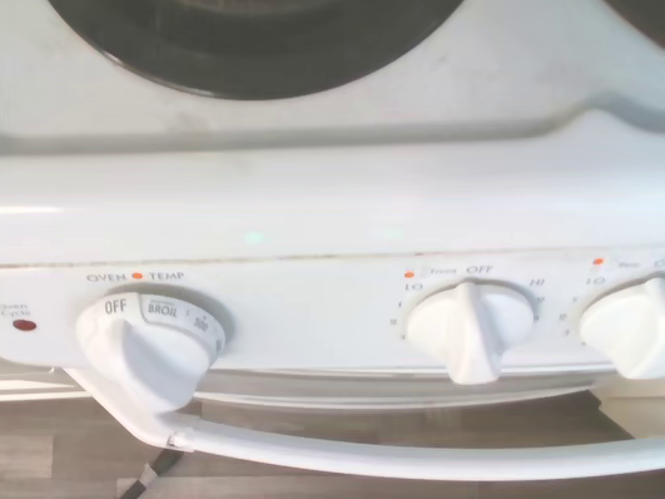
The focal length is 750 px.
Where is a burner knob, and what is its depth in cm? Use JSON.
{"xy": [474, 330], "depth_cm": 28.7}
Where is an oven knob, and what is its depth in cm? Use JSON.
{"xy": [149, 341], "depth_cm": 30.0}
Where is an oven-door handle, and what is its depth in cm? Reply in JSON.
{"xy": [365, 451], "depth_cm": 39.1}
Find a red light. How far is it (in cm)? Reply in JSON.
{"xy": [21, 322], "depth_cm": 32.0}
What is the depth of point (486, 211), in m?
0.261
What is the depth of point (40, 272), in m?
0.289
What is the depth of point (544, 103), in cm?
27.3
